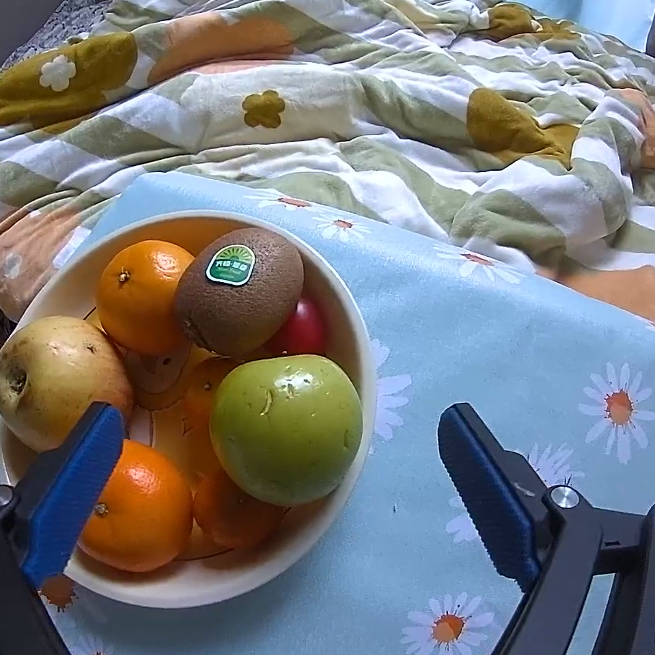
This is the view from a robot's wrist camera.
Is the green fruit @ (289, 415) over 67mm across?
1) No
2) Yes
Answer: 1) No
Considering the location of the bowl @ (205, 576), what displacement along the camera's left/right, up/down and forward/back would the small red fruit @ (300, 335) need to reach it?
1) right by 40mm, then down by 96mm, then back by 44mm
2) right by 40mm, then up by 96mm, then back by 44mm
3) left by 40mm, then up by 96mm, then back by 44mm
4) left by 40mm, then down by 96mm, then back by 44mm
Answer: 4) left by 40mm, then down by 96mm, then back by 44mm
In the frame, which way do you look from the bowl @ (205, 576) to find the green fruit @ (289, 415): down or up?
1) down
2) up
Answer: 2) up
